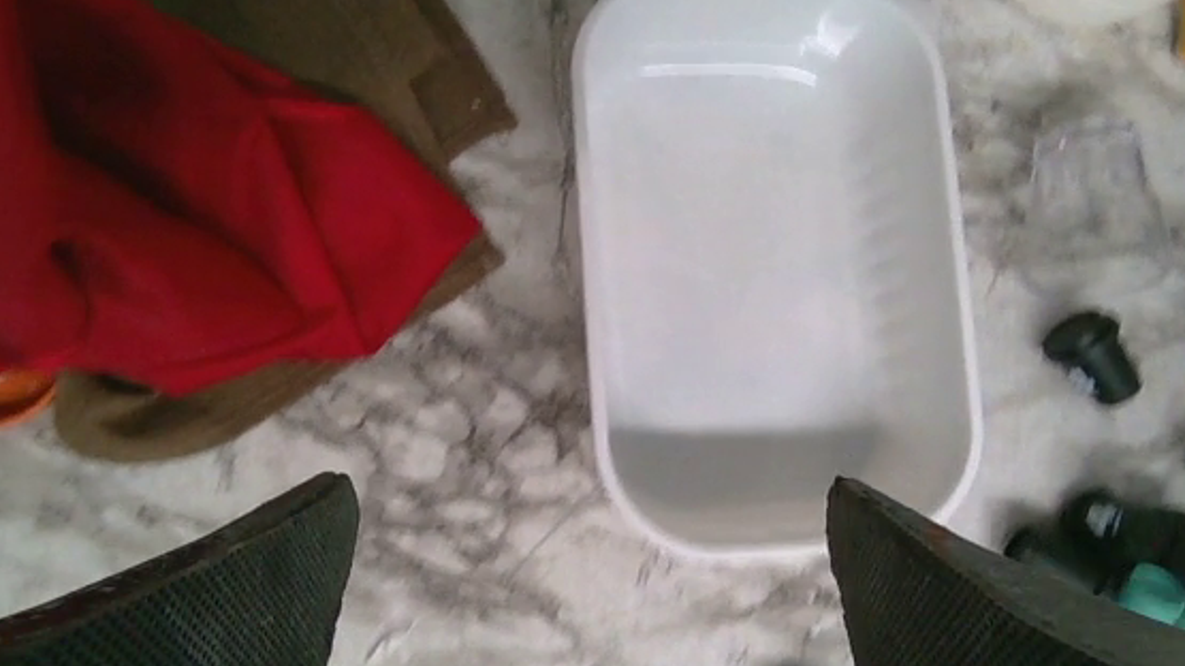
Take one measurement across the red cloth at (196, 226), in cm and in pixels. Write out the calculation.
Real size ≈ 13.7 cm
Edges: (196, 33), (196, 389)
Apparent size = 389 − 33 = 356 px
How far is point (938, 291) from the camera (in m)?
0.364
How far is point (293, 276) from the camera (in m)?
0.341
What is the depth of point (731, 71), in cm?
40.7
